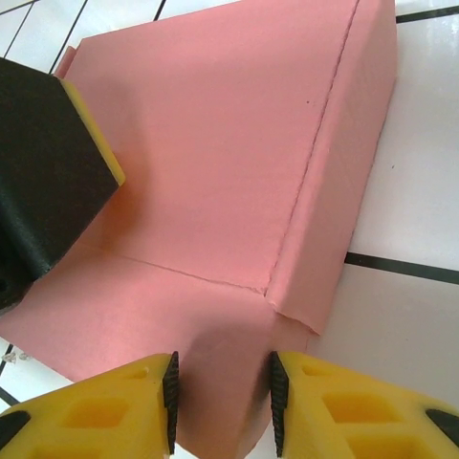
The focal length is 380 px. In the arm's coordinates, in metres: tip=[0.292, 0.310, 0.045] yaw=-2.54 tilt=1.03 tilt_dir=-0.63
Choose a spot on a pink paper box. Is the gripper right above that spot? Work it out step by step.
Pink paper box: at (240, 112)
Where the gripper would land: (226, 372)
Gap right in the image ≈ 0.012 m
Gap up in the image ≈ 0.073 m
Image right, in the arm's axes = (cos(yaw), sin(yaw)) = (cos(-2.54), sin(-2.54)) = (-0.824, -0.566)
Image up, in the arm's axes = (-sin(yaw), cos(yaw)) = (0.566, -0.824)
Move = gap right · image right + gap up · image up = 0.012 · (-0.824, -0.566) + 0.073 · (0.566, -0.824) = (0.031, -0.067) m
Target = tip + move = (0.292, 0.310) + (0.031, -0.067) = (0.323, 0.243) m
Distance to move = √(0.031² + (-0.067)²) = 0.074 m
Lined up (within 0.02 m)? 0.074 ≥ 0.02, so no
